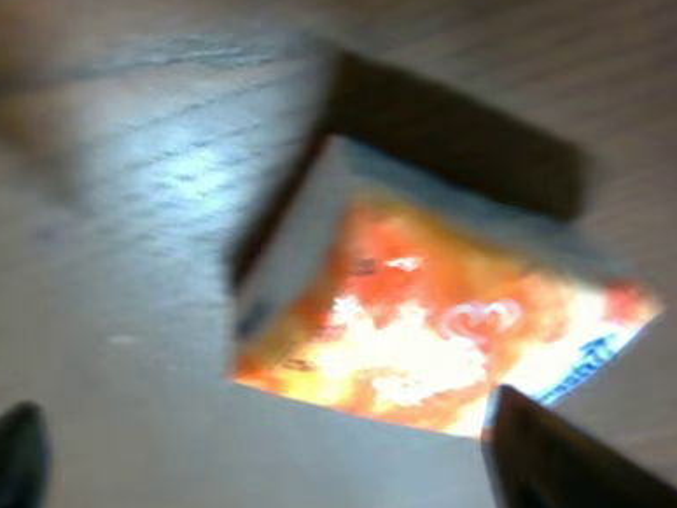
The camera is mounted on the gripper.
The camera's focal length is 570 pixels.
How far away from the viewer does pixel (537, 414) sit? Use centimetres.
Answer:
Approximately 8.5 centimetres.
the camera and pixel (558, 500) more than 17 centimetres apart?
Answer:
No.
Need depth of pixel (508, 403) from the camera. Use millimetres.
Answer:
Approximately 92 millimetres.
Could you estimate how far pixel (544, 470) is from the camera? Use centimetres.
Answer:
Approximately 7.7 centimetres.
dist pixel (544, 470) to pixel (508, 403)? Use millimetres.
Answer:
Approximately 15 millimetres.
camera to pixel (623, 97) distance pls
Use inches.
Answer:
Approximately 4.9 inches.
